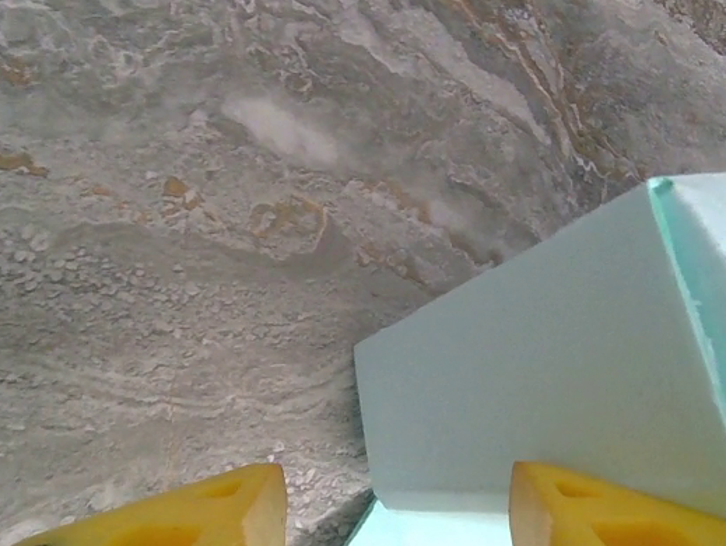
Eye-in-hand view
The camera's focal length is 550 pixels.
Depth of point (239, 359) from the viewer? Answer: 14.2 centimetres
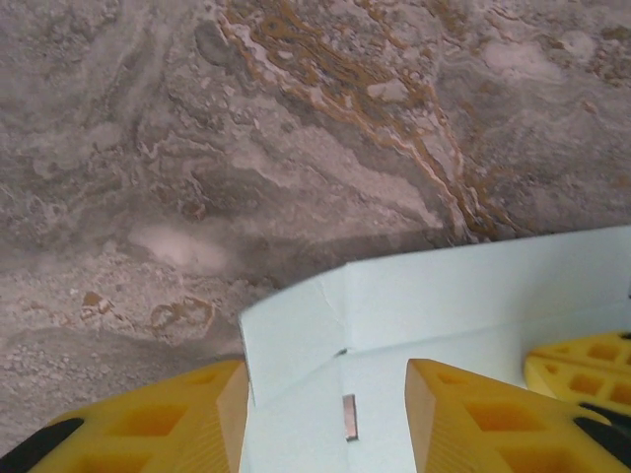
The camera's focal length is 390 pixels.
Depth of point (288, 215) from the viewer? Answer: 14.4 centimetres
